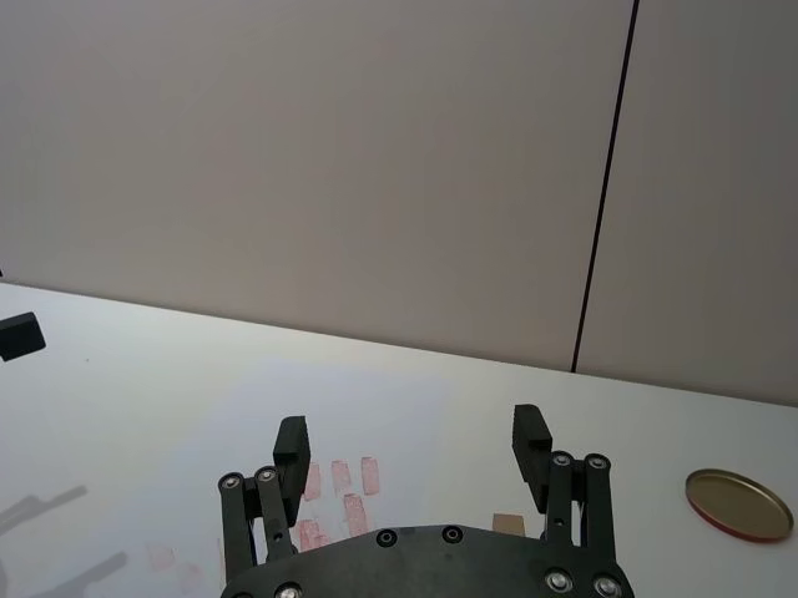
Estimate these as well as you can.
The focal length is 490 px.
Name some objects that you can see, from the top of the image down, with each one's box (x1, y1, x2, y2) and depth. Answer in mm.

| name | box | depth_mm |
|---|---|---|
| black plastic part | [273, 416, 310, 527] | 132 |
| gold metal lid | [686, 468, 794, 542] | 359 |

